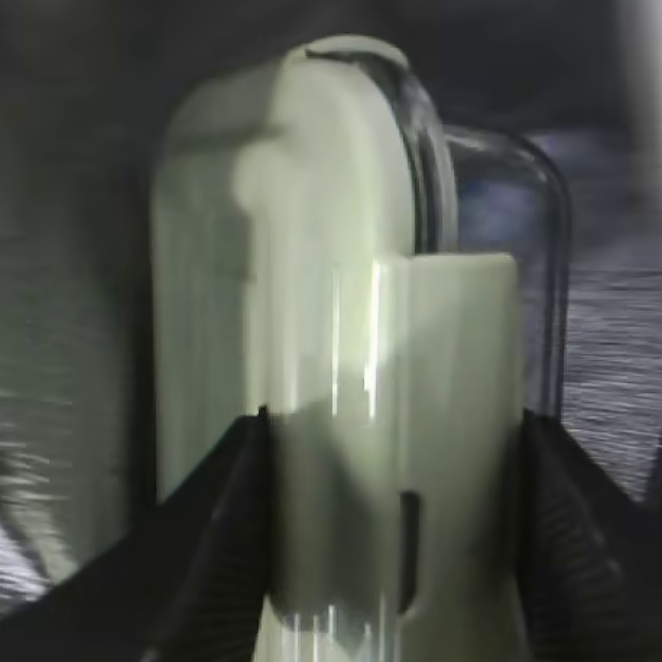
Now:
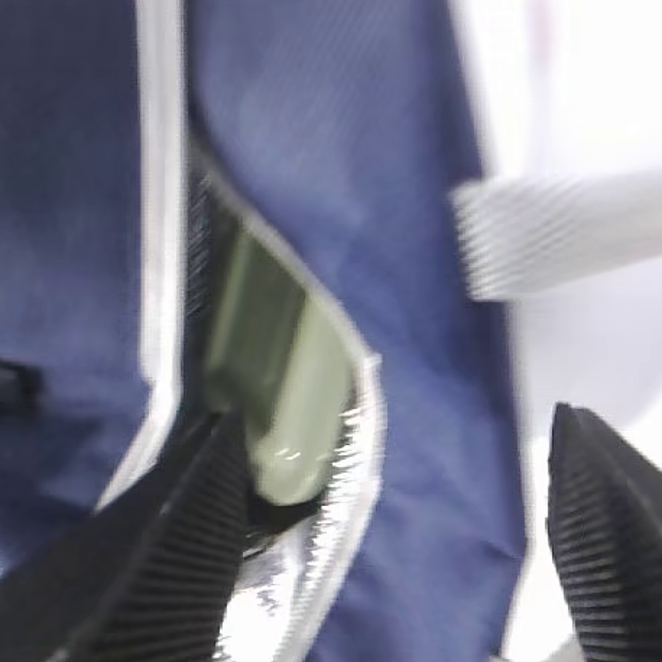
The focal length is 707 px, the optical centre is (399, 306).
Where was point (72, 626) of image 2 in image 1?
on the gripper
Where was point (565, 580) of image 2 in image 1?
on the gripper
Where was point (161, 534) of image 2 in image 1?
on the gripper
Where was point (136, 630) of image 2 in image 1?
on the gripper
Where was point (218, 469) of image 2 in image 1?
on the gripper
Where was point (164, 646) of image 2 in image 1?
on the gripper
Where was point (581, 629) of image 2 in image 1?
on the gripper
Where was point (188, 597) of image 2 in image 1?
on the gripper
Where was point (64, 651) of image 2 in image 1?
on the gripper
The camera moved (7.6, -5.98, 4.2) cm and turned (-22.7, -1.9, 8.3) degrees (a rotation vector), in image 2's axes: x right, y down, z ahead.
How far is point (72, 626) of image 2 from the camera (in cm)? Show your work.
In image 1: it moves with the camera, so can't triangulate
Estimated depth ≈ 6.3 cm
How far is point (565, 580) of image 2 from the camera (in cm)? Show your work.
In image 1: it moves with the camera, so can't triangulate
Estimated depth ≈ 11.0 cm
